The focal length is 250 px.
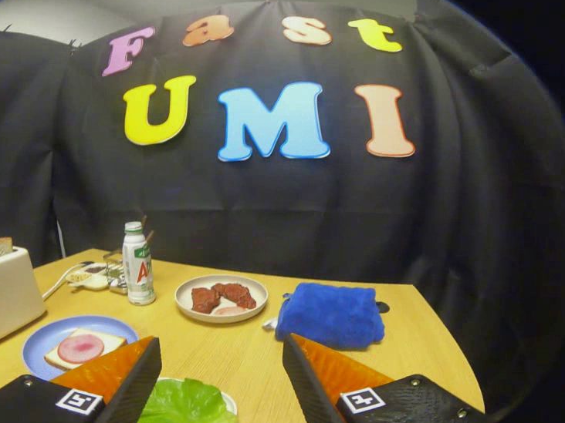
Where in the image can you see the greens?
(189, 419)

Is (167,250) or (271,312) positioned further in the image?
(167,250)

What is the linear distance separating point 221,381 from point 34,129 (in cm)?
139.1

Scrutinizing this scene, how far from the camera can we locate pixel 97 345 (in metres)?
0.260

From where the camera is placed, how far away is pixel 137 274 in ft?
1.505

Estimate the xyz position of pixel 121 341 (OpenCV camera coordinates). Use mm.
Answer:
(-253, 243, 296)

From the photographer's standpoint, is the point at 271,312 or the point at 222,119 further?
the point at 222,119

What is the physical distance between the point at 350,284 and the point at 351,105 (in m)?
0.638

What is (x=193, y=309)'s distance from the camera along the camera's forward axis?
17.78 inches

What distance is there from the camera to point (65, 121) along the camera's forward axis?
820 mm

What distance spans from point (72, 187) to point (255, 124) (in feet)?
2.857

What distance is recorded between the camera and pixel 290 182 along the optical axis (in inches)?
30.82

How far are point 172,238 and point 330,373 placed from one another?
840mm

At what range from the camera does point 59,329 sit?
27.1 centimetres

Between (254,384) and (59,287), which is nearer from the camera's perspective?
(254,384)

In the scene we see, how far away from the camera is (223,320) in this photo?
16.68 inches

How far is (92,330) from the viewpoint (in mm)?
314

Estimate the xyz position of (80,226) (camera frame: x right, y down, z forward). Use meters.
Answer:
(-0.893, 0.050, 0.870)
